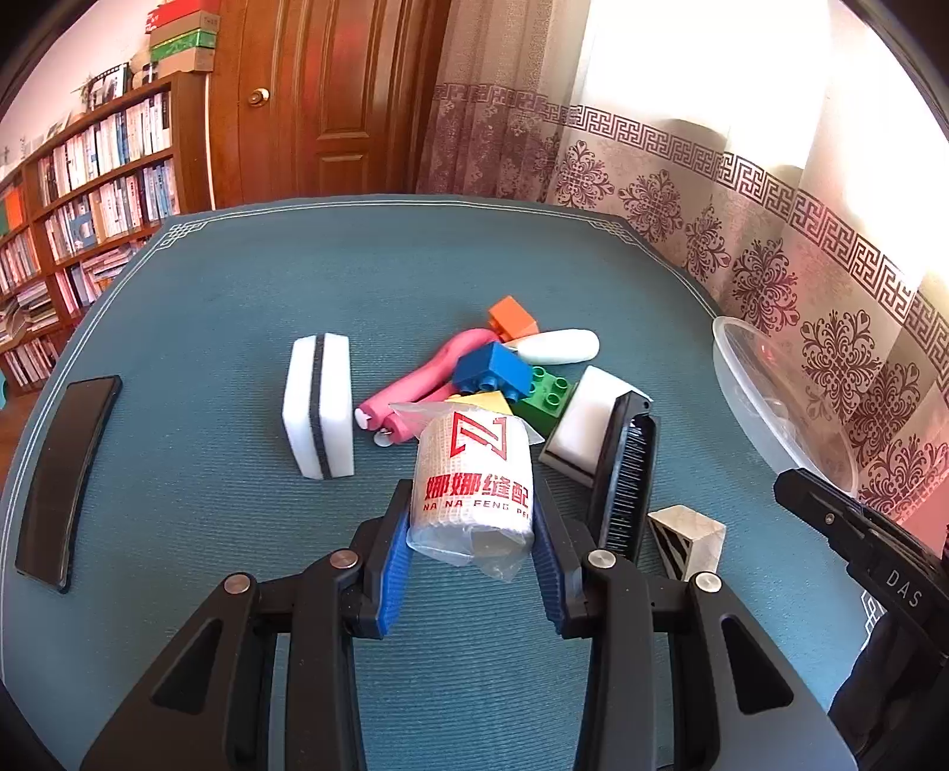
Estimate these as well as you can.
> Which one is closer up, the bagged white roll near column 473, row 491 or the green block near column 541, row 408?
Comparing how far the bagged white roll near column 473, row 491 and the green block near column 541, row 408 are from the camera, the nearer is the bagged white roll.
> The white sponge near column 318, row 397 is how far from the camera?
The white sponge near column 318, row 397 sits 5.8 inches from the camera.
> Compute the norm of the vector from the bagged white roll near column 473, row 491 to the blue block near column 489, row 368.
The distance separating the bagged white roll near column 473, row 491 and the blue block near column 489, row 368 is roughly 4.0 inches.
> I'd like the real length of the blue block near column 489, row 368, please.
The longest visible dimension of the blue block near column 489, row 368 is 1.7 inches.
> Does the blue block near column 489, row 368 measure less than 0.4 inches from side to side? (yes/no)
No
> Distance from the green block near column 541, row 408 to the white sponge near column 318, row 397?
In the real scene, the white sponge near column 318, row 397 and the green block near column 541, row 408 are separated by 4.7 inches, point to point.
